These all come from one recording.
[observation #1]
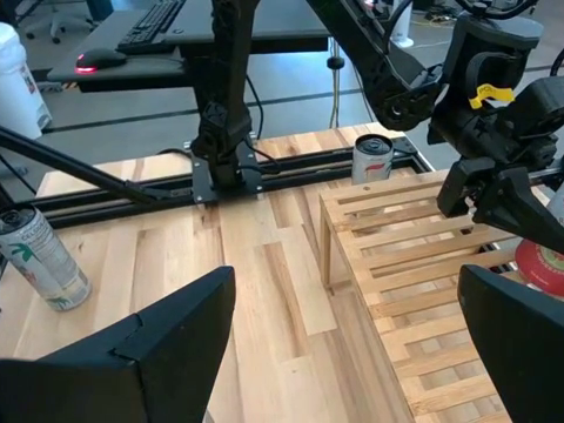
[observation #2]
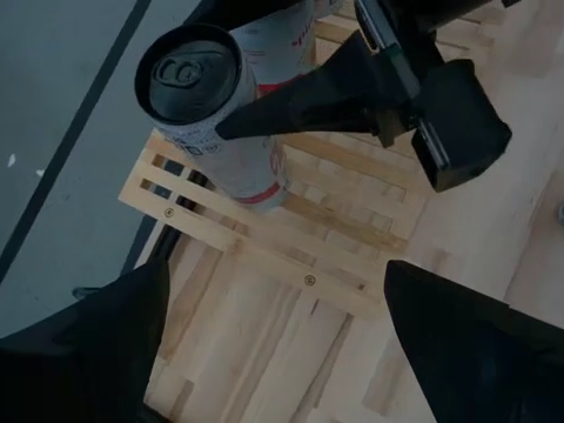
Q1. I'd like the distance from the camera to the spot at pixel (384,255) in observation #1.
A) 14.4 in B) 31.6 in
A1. A) 14.4 in

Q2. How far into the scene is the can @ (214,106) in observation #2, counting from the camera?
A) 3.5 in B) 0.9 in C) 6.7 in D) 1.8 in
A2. C) 6.7 in

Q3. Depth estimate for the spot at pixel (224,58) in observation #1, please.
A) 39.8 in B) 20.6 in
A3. B) 20.6 in

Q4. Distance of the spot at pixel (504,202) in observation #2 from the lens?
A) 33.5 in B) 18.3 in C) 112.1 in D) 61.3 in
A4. B) 18.3 in

